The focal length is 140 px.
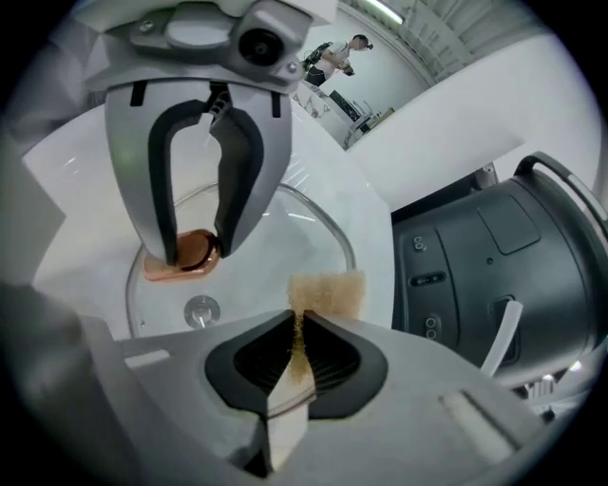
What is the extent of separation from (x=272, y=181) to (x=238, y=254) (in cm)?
19.9

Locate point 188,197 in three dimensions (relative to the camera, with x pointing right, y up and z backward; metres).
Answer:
(-0.195, 0.070, -0.203)

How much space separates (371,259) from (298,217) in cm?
14.9

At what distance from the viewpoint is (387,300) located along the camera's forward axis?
0.19 m

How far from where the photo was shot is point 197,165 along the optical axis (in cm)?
20.7

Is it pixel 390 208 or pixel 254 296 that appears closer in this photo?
pixel 254 296

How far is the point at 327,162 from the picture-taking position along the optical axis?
12.03 inches

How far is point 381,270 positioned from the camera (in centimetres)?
23.1

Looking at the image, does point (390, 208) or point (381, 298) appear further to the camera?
point (390, 208)

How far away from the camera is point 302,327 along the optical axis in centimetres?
10.2

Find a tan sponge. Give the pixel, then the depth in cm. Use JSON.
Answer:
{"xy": [327, 292], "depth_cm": 12.2}

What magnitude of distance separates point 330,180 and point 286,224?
145mm

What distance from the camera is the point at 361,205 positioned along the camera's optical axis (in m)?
0.30

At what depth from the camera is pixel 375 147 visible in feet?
1.04

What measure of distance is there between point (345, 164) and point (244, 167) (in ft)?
1.06

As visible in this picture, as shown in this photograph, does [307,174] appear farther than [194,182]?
Yes

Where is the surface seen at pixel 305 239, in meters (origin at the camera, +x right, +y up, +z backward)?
(0.005, -0.001, -0.261)

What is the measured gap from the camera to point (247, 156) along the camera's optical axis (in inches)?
3.17
